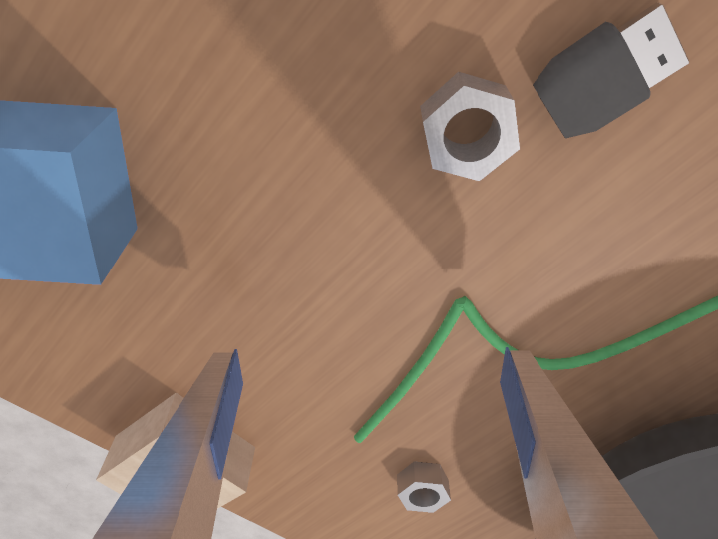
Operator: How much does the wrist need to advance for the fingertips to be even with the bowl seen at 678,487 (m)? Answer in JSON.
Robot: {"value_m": 0.016}
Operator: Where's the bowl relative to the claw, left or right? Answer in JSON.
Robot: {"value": "right"}
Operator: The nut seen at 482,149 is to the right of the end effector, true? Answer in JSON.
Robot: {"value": true}
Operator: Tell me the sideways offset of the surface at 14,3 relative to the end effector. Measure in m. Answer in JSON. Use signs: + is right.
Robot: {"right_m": -0.076}
